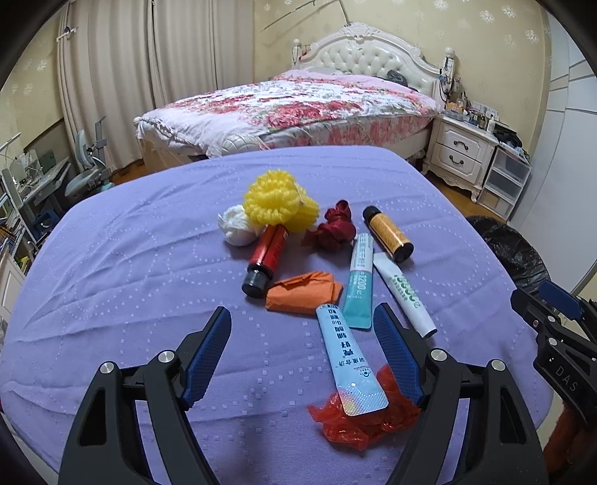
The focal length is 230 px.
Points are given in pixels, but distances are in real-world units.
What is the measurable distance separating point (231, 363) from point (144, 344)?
80 mm

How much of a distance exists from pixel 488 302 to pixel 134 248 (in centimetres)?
39.5

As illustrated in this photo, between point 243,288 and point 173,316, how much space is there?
0.068 metres

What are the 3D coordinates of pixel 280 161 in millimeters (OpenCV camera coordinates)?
(-36, -148, 359)

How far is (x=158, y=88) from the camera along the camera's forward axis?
1657 mm

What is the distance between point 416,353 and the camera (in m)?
0.073

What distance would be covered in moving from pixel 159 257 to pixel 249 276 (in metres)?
0.119

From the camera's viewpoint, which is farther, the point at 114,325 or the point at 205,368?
the point at 114,325

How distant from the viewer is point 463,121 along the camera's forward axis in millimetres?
1235

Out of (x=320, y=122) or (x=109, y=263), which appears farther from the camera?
(x=320, y=122)

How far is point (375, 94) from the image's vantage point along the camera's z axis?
1111mm

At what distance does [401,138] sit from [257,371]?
1316 mm

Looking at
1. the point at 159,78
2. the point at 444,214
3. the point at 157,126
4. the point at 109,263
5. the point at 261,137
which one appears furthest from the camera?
the point at 159,78

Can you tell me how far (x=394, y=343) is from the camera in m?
0.086

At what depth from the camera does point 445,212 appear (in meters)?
0.260

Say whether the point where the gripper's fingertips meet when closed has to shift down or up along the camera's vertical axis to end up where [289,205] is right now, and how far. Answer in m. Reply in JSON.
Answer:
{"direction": "up", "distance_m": 0.071}

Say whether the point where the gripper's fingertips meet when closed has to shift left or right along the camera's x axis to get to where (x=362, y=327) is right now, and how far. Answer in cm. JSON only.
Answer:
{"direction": "right", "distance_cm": 4.5}

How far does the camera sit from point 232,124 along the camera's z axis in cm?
51.9

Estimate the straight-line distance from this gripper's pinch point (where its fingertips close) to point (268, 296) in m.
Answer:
0.050

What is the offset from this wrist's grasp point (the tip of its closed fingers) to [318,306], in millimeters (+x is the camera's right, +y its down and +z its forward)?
(13, 7, 36)

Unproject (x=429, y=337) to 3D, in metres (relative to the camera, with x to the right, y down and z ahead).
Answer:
(0.101, 0.068, 0.151)

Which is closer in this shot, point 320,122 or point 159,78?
point 320,122

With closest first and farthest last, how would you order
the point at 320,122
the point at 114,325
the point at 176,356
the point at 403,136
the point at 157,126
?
1. the point at 176,356
2. the point at 114,325
3. the point at 320,122
4. the point at 157,126
5. the point at 403,136

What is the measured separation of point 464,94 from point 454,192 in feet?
3.024

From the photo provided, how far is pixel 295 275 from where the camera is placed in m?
0.198

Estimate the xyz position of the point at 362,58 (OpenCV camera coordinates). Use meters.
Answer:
(0.605, -1.899, 1.602)

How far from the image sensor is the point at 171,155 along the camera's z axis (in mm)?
759
